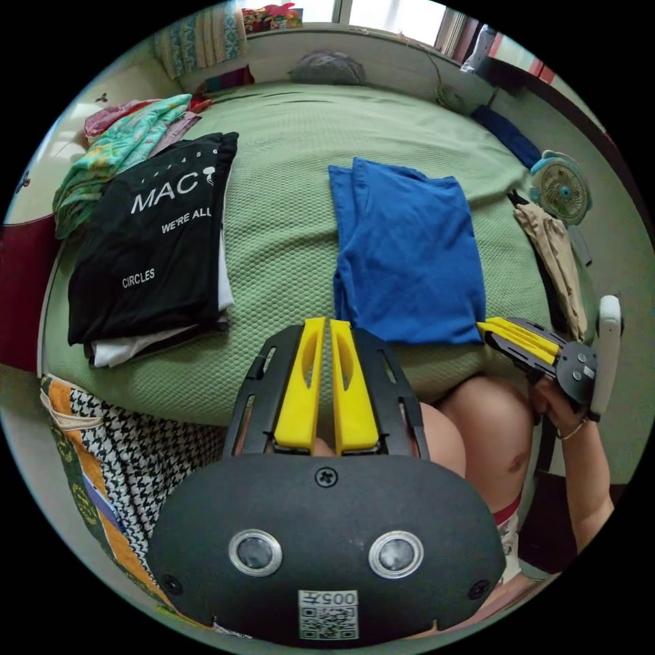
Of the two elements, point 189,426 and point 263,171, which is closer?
point 263,171

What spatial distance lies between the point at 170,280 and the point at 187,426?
1.572 ft

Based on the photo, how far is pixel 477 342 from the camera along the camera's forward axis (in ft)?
0.846

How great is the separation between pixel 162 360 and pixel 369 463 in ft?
1.028

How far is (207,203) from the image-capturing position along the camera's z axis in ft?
0.650

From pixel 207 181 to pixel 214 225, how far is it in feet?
0.274

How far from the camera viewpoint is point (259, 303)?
0.804 ft

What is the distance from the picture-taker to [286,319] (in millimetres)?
248

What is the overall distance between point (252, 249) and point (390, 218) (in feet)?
0.717

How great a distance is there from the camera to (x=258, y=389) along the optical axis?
7.8 cm

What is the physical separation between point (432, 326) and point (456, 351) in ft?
0.220

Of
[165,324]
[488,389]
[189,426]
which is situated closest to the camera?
[165,324]

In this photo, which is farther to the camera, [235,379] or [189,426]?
[189,426]

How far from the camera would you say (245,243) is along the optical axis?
0.822 feet

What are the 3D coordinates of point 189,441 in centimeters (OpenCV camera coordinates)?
(-42.9, 33.2, 43.0)

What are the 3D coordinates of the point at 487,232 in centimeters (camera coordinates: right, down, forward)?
(34.4, -21.8, 30.3)

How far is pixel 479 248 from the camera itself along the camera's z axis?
0.968 feet

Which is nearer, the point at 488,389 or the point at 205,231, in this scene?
the point at 205,231

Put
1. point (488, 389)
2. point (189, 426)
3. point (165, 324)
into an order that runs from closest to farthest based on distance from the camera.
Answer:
point (165, 324)
point (488, 389)
point (189, 426)

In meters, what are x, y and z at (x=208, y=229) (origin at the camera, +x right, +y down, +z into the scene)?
(-0.163, -0.136, 0.203)

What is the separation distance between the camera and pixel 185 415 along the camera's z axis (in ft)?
0.795

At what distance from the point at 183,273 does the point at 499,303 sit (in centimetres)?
50.0

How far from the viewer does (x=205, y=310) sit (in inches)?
7.93
